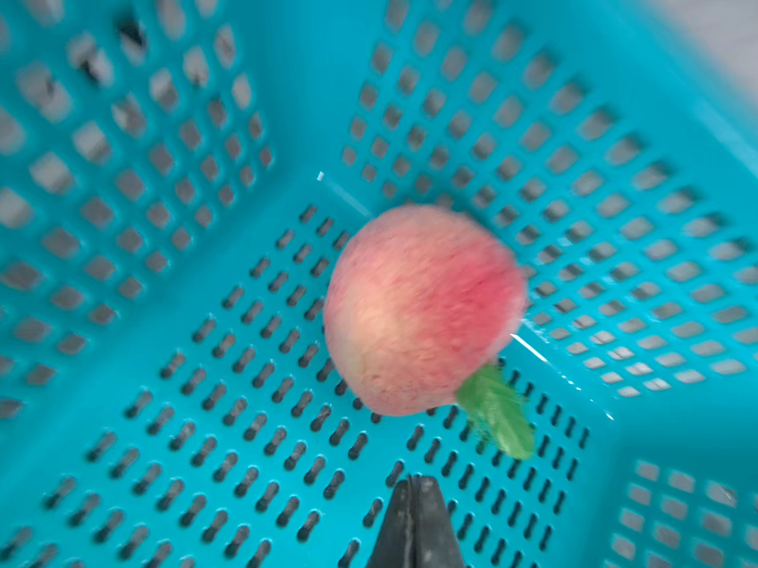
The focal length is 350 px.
side offset from the jaws to the teal basket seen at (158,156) = left: 7 centimetres
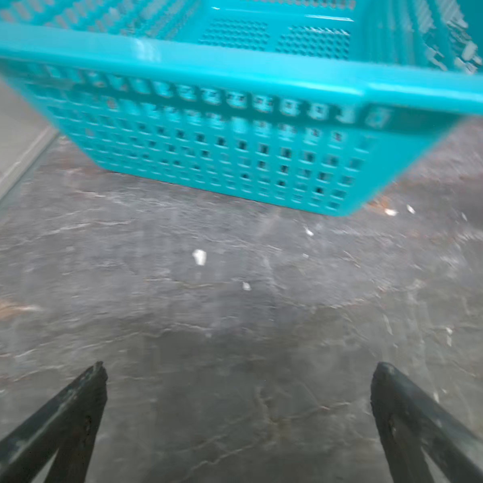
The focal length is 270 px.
side offset from the jaws to the teal basket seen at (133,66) = left: 3 centimetres
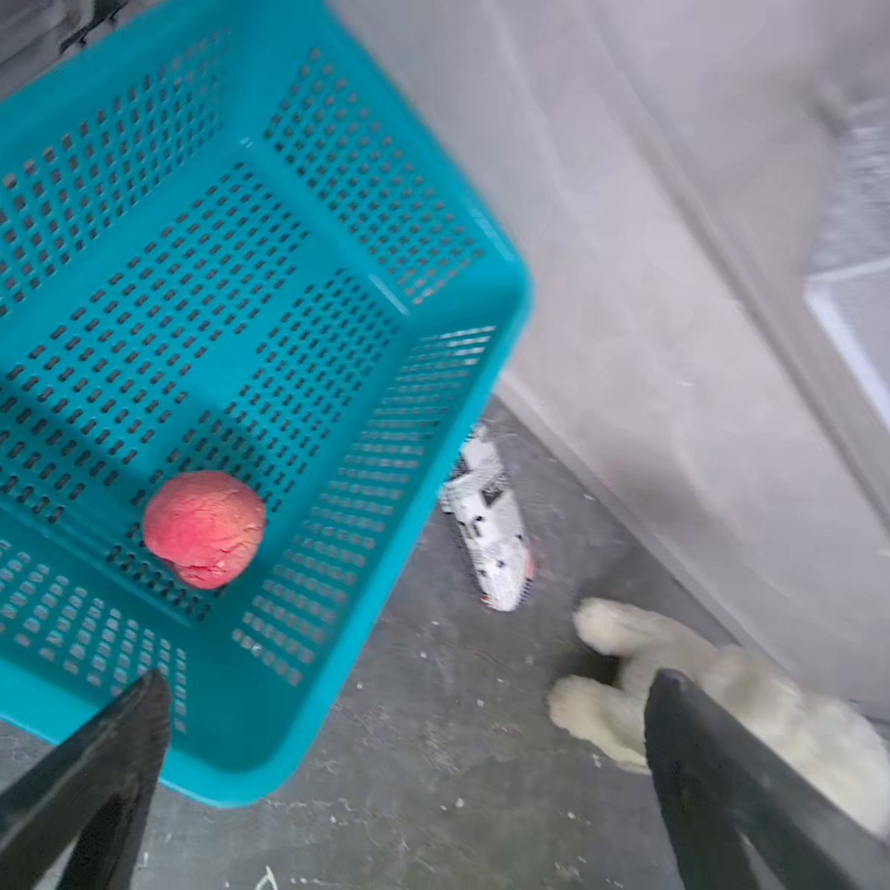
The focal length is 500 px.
side offset from the jaws to the teal basket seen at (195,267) = left: 14 centimetres
